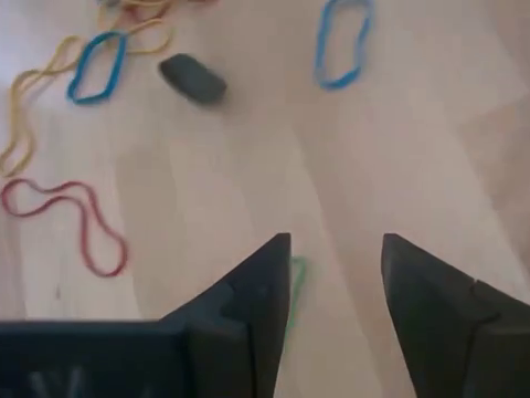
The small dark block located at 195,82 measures 24mm across.
